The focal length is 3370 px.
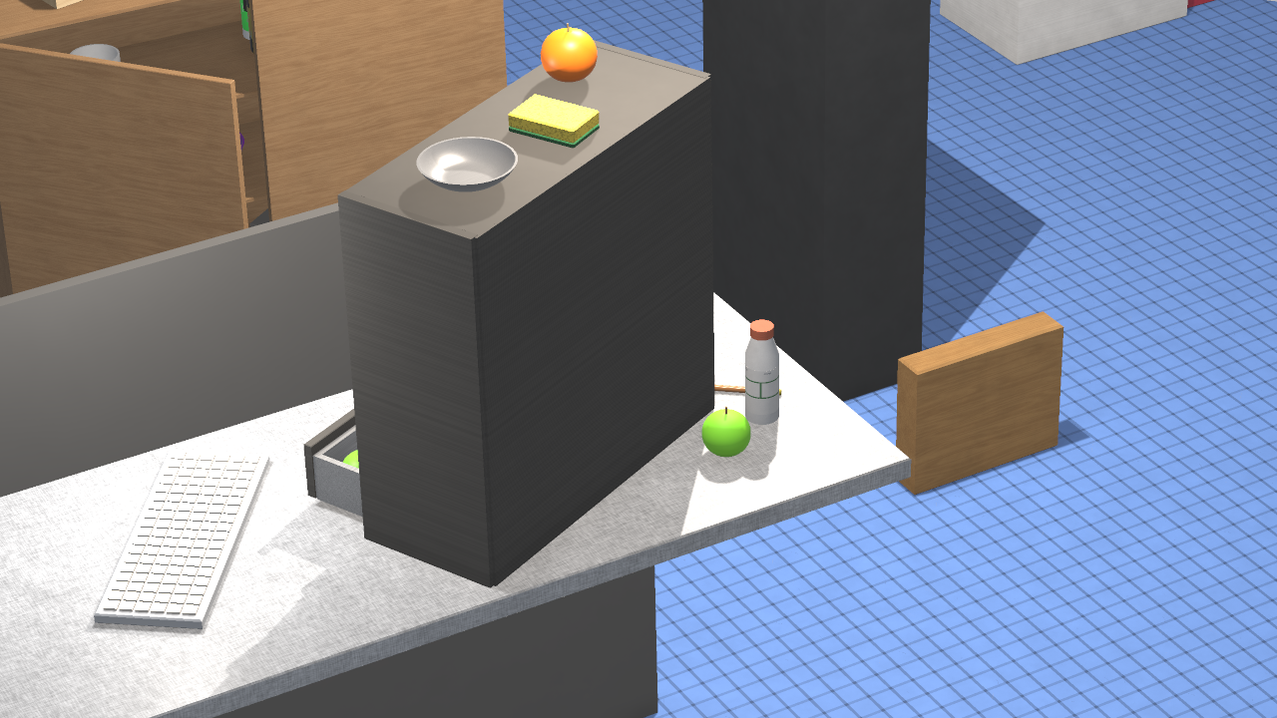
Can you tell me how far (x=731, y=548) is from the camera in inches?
219.21

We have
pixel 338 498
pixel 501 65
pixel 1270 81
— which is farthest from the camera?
pixel 1270 81

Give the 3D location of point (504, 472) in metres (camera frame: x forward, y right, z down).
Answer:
(3.954, -0.157, 0.133)

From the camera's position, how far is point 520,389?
393.1 cm

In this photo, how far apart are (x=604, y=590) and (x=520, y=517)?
3.369ft

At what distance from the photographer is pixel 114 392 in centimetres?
442.4

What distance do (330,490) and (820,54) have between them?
5.664 ft

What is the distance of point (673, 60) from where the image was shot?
23.312 feet

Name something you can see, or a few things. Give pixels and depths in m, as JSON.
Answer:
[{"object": "sponge", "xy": [554, 121], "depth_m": 3.947}, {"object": "bottle", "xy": [761, 375], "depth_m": 4.264}]

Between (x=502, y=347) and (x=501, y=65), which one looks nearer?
(x=502, y=347)

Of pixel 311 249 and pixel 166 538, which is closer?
pixel 166 538

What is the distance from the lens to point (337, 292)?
4532mm

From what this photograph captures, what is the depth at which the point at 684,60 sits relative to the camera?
7.105m

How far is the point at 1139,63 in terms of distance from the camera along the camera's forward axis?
7046 mm

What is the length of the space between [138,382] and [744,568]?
1401 millimetres

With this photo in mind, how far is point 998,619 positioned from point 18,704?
2.008m

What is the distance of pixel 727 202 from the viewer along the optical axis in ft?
19.773

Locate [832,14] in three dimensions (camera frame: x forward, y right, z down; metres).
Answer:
(5.531, 0.318, -0.565)
